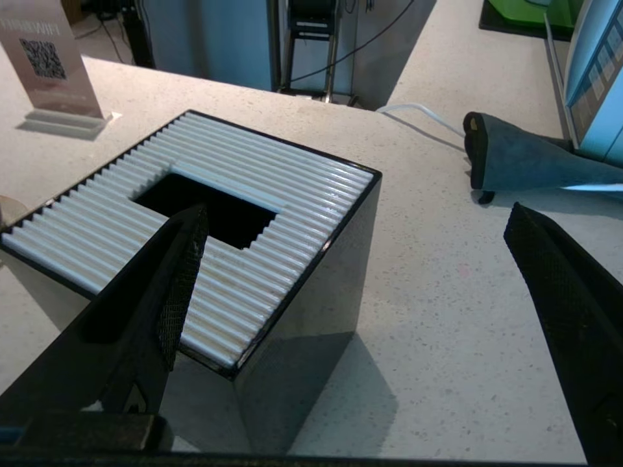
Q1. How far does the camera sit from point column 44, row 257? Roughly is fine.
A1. I'd say 18 cm.

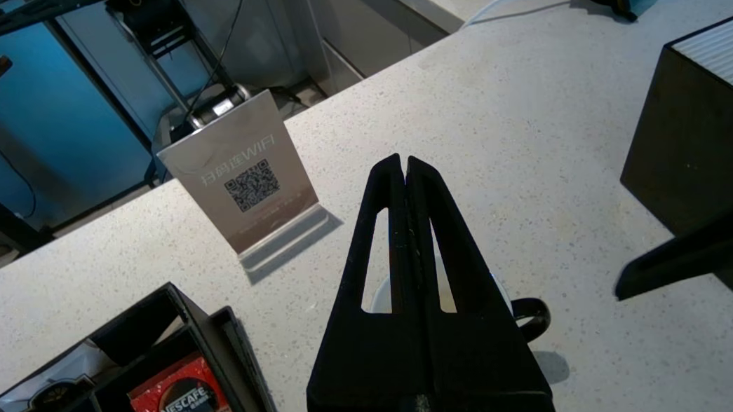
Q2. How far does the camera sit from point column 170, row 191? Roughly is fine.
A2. I'd say 55 cm.

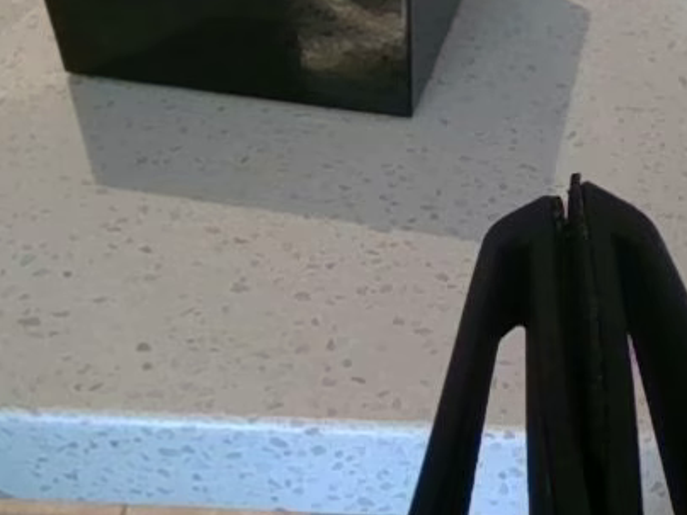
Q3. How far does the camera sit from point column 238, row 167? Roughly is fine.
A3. I'd say 37 cm.

